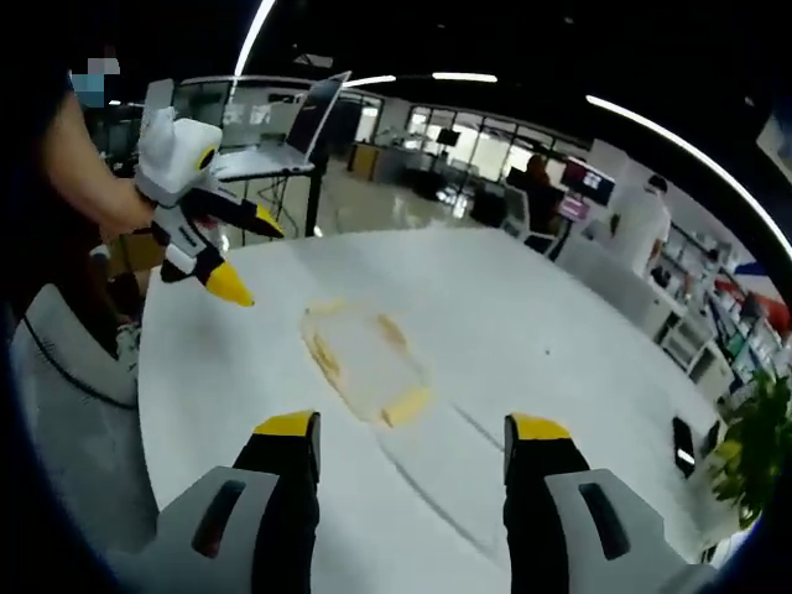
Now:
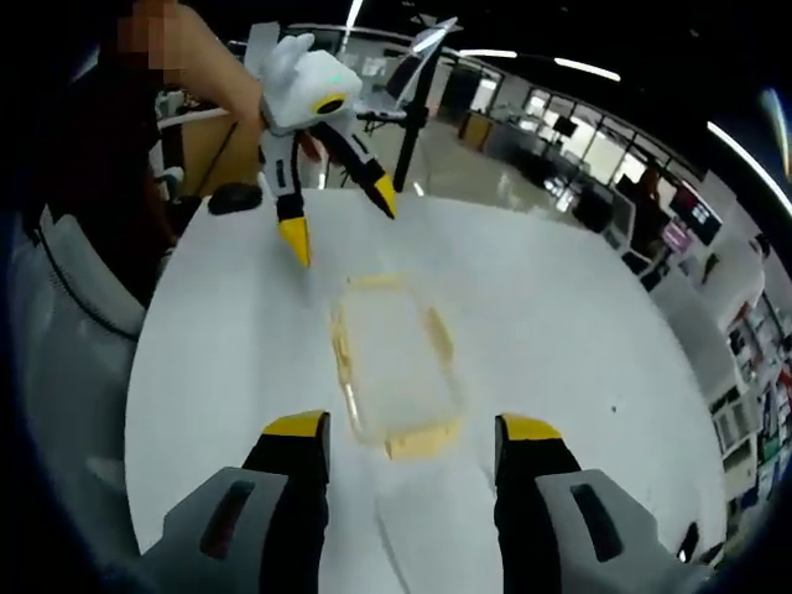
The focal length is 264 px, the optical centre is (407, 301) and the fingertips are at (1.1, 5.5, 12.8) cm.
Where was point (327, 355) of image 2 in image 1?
[312, 367]
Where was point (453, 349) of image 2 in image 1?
[407, 342]
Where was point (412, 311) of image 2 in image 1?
[365, 322]
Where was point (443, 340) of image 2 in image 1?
[399, 334]
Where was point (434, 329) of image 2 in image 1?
[389, 331]
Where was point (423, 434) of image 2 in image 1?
[407, 403]
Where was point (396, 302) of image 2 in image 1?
[351, 318]
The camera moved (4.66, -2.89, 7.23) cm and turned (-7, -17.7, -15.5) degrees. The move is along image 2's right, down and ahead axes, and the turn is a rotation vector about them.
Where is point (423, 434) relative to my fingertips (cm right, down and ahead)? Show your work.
Same point in image 1: (407, 403)
Lens distortion: too large to triangulate
Depth by eye ≈ 20.3 cm
Right of the camera ≈ 1.3 cm
Down from the camera ≈ 11.3 cm
Offset = (right, down, depth) - fingertips = (1.3, 11.3, 20.3) - (1.1, 5.5, 12.8) = (0.2, 5.8, 7.5) cm
Is that point where the fingertips would close? no
